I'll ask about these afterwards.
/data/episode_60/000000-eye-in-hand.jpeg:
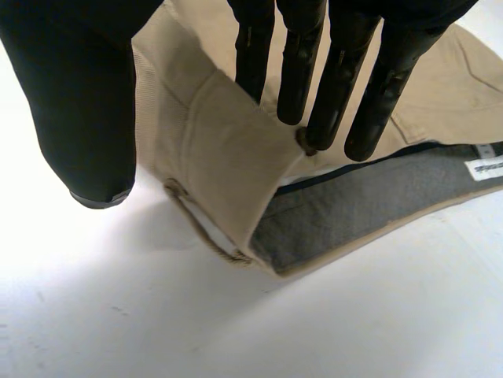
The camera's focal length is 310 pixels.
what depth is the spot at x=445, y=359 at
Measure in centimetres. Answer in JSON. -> {"answer_cm": 15.7}
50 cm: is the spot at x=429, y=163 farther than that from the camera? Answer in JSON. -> {"answer": false}
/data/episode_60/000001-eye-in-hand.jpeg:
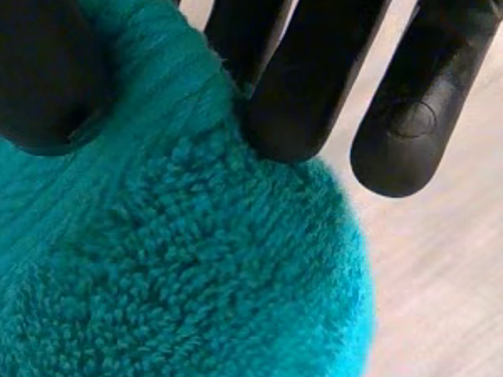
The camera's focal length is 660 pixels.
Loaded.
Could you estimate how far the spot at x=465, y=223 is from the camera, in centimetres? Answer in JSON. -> {"answer_cm": 57.1}
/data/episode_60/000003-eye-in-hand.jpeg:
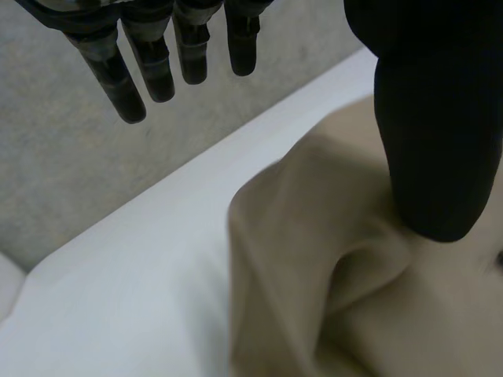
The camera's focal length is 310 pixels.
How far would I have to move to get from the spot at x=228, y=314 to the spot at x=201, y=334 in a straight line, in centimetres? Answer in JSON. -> {"answer_cm": 2.8}
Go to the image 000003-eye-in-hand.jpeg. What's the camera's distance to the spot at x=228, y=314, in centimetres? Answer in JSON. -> {"answer_cm": 26.7}
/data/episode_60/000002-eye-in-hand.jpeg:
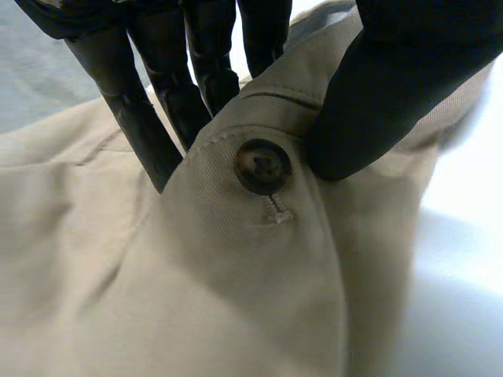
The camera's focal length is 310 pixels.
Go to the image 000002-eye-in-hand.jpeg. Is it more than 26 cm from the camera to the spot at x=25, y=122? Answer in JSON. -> {"answer": true}
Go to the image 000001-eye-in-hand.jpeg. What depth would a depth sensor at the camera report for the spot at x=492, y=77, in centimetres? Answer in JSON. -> {"answer_cm": 57.5}
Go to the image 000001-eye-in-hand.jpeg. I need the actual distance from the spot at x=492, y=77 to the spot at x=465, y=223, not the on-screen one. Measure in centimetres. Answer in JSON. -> {"answer_cm": 12.5}
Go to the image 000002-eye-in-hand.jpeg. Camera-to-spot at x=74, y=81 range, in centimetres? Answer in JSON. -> {"answer_cm": 56.2}
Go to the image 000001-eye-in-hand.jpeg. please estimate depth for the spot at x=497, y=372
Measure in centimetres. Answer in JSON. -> {"answer_cm": 55.9}
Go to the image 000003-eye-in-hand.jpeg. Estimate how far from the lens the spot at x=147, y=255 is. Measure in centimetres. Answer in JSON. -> {"answer_cm": 41.9}
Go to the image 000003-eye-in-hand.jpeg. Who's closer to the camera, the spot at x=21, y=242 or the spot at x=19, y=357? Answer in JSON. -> {"answer": "spot at x=19, y=357"}
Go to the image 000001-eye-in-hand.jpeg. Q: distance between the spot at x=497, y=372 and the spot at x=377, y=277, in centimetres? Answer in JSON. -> {"answer_cm": 12.0}
